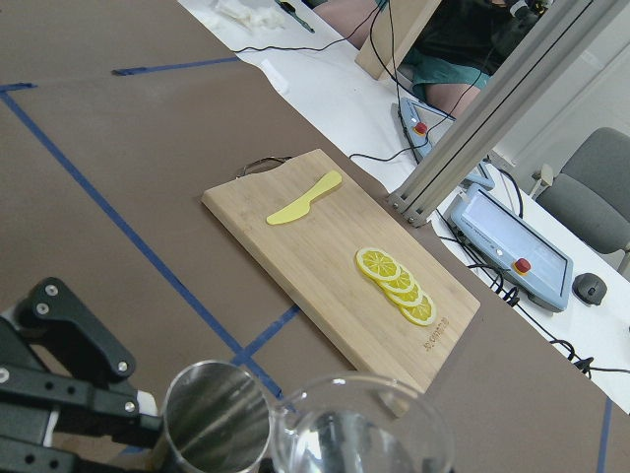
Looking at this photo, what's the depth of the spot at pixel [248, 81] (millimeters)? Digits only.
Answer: 762
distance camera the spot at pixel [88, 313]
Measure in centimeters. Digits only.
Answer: 23.4
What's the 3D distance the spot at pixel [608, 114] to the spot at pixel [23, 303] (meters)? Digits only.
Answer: 2.521
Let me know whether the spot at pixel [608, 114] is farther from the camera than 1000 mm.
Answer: yes
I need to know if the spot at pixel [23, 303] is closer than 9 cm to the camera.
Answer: no
